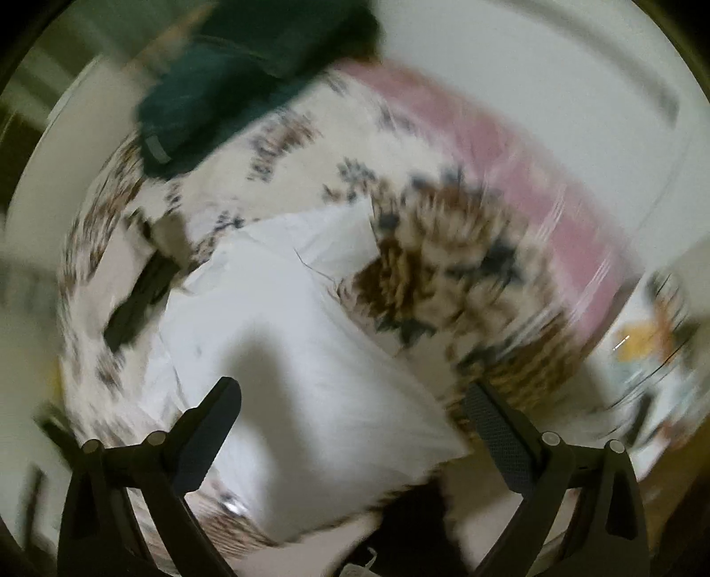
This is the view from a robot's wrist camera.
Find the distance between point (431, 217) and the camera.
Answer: 399 mm
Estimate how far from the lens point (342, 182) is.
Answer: 436 mm
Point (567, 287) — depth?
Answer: 331 mm
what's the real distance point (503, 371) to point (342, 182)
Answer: 398 mm
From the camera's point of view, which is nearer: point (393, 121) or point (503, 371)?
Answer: point (503, 371)
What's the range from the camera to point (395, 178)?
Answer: 420 mm
